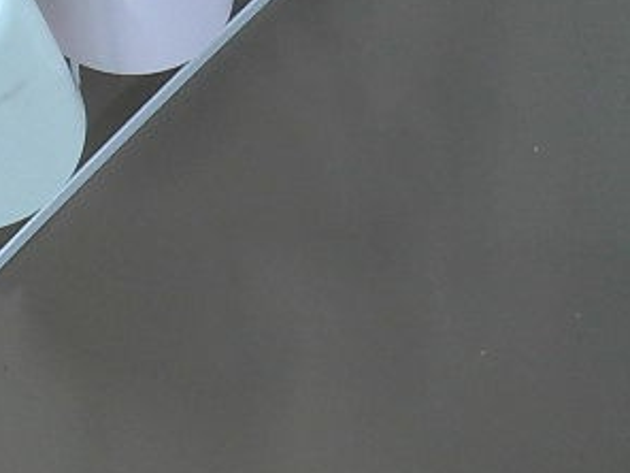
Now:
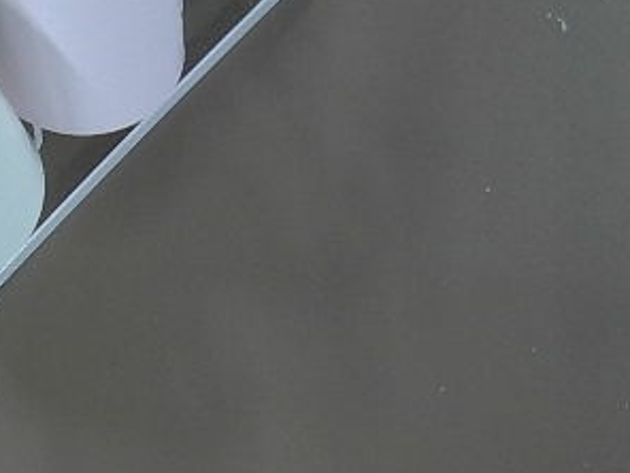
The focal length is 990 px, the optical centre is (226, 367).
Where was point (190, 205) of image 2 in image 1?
[229, 156]
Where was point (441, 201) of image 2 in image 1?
[488, 159]
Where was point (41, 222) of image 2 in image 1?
[79, 167]
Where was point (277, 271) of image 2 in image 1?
[317, 227]
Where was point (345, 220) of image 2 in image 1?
[389, 176]
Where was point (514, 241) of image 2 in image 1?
[561, 203]
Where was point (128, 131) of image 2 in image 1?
[173, 72]
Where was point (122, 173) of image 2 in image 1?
[164, 118]
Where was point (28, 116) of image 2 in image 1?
[71, 52]
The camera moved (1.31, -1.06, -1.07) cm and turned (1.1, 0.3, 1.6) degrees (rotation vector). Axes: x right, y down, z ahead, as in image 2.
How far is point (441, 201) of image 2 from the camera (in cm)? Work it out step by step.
Match in image 1: (488, 159)
Lens distortion: small
Corrected for the turn = (488, 159) rotated by (-1.1, -0.3, -1.6) degrees = (476, 172)
Parallax in x = 476 - 441 = 35 px
Pixels from centre = 476 - 226 = 250 px
Depth = (focal length * move right - pixels from centre * move ahead) / parallax = (990 * 1.31 - 250 * (-1.07)) / 35 = (1296.9 - (-267.5)) / 35 = 1564.4 / 35 = 44.7 cm
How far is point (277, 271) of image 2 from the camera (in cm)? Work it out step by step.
Match in image 1: (317, 227)
Lens distortion: small
Corrected for the turn = (317, 227) rotated by (-1.1, -0.3, -1.6) degrees = (308, 244)
Parallax in x = 308 - 277 = 31 px
Pixels from centre = 308 - 226 = 82 px
Depth = (focal length * move right - pixels from centre * move ahead) / parallax = (990 * 1.31 - 82 * (-1.07)) / 31 = (1296.9 - (-87.74)) / 31 = 1384.64 / 31 = 44.7 cm
